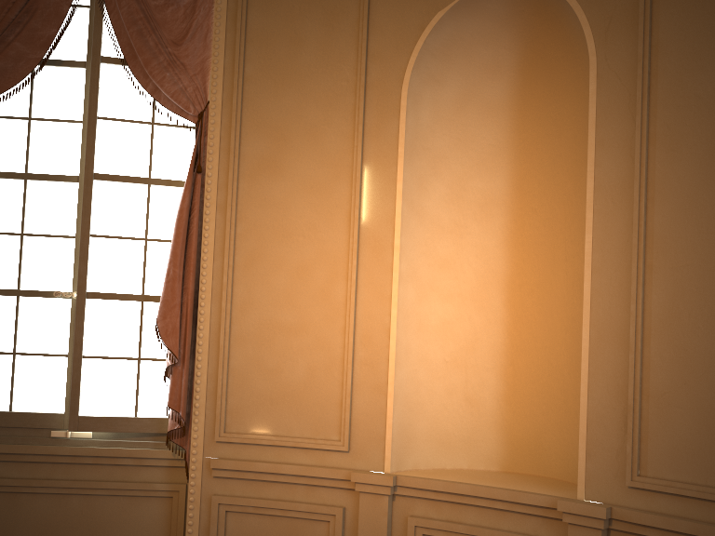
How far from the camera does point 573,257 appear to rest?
3.81 metres

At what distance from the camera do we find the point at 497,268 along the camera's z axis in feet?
13.4

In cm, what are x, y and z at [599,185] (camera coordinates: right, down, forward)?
(99, -34, 335)

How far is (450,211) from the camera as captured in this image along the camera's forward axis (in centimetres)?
410

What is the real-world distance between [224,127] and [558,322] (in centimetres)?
193

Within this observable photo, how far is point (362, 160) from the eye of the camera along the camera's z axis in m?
4.02

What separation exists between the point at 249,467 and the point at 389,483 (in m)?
0.73

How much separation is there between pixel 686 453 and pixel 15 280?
3414 mm

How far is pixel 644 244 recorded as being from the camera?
10.4ft

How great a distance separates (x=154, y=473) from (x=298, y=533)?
3.01 ft

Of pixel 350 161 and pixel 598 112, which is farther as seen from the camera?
pixel 350 161

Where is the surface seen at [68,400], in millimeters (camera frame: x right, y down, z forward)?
(-1514, 697, 4364)

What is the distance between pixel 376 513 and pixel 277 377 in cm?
82

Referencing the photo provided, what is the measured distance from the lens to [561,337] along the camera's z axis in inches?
151

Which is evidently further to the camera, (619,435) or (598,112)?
(598,112)

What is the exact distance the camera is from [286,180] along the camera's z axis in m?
4.15

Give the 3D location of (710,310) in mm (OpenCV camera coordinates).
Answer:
(1284, 153, 2948)

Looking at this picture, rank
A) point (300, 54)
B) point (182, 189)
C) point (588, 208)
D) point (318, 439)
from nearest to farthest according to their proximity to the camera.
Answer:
point (588, 208) → point (318, 439) → point (300, 54) → point (182, 189)

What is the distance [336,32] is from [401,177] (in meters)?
0.83

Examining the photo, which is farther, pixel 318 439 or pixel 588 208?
pixel 318 439

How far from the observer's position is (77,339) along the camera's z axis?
4.29m

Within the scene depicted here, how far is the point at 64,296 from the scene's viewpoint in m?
4.38

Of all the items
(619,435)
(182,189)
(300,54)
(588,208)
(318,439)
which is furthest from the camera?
(182,189)
